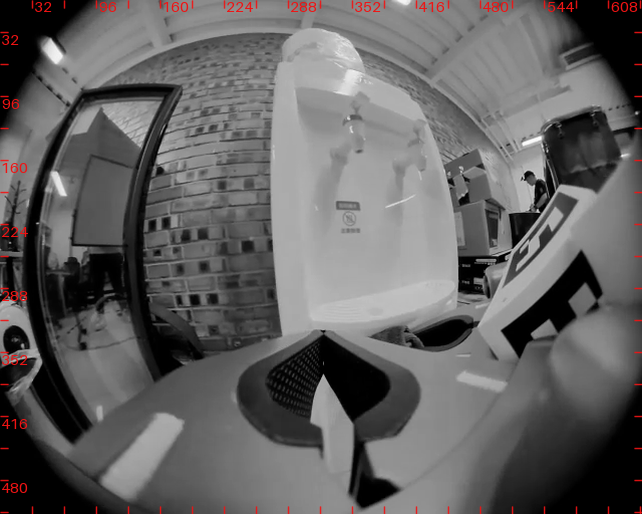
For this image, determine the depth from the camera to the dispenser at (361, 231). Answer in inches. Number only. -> 7.5
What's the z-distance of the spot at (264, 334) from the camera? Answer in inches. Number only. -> 20.7
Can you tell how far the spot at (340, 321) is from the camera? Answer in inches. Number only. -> 5.3
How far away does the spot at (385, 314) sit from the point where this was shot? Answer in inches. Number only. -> 5.3
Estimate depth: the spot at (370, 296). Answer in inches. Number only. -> 7.4
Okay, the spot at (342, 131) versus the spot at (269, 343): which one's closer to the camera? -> spot at (269, 343)
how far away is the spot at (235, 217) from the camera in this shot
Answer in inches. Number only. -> 19.7
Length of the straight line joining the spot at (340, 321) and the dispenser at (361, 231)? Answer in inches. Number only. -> 4.5
